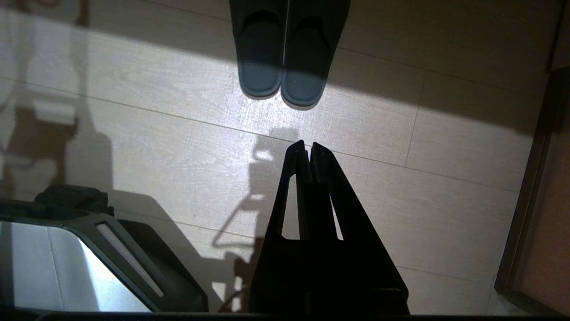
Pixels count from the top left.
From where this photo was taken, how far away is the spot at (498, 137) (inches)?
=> Depth: 22.6 in.
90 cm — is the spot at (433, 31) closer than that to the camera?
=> yes
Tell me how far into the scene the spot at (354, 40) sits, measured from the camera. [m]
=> I'd say 0.552 m.
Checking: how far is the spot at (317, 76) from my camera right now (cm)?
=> It's 52.6 cm away.
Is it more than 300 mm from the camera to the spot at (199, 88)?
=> yes
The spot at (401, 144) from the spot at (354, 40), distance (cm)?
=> It comes to 22.1 cm.
